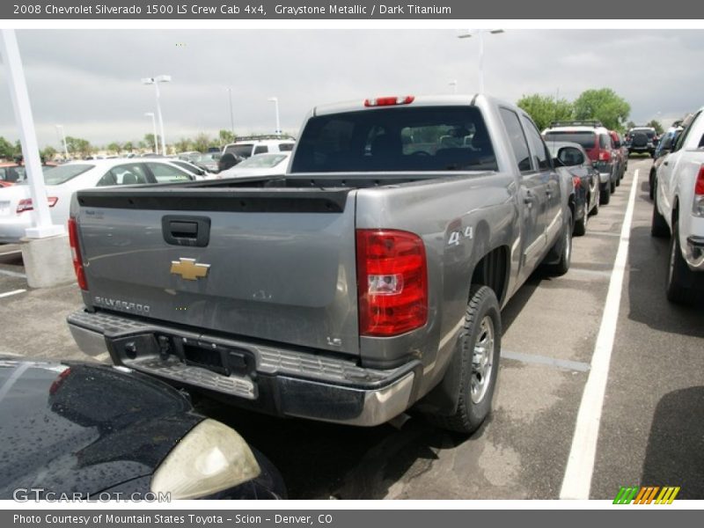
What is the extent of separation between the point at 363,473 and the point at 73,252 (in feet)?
7.18

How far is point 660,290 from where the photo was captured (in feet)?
18.4

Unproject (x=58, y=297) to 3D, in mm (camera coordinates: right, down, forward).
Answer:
(-3694, 415, 6414)

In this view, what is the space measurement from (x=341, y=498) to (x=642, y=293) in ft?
14.7

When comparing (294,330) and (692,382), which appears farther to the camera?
(692,382)

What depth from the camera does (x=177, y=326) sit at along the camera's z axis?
8.95ft

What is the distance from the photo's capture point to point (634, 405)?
3322 millimetres

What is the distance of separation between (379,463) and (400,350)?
100 centimetres

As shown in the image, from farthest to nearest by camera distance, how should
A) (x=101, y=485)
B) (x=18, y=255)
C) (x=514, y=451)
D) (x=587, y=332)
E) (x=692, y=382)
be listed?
(x=18, y=255) > (x=587, y=332) > (x=692, y=382) > (x=514, y=451) > (x=101, y=485)

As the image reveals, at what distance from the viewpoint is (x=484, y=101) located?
12.1ft

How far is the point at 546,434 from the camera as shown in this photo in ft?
10.0

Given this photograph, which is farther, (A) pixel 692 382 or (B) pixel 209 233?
(A) pixel 692 382

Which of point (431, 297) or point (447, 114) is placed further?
point (447, 114)

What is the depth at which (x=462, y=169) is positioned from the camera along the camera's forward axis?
12.3 feet

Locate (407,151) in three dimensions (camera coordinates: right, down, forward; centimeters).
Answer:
(42, -87, 394)

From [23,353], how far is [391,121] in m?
3.86

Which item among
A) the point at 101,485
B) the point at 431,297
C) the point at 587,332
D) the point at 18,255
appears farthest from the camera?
the point at 18,255

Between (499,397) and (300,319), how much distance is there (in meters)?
1.87

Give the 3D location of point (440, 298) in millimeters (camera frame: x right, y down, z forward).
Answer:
(404, 159, 2330)

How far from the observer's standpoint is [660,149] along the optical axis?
1012cm

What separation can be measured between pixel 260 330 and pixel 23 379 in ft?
3.24

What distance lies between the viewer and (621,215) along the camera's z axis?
11.2 meters

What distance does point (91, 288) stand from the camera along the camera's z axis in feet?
10.0
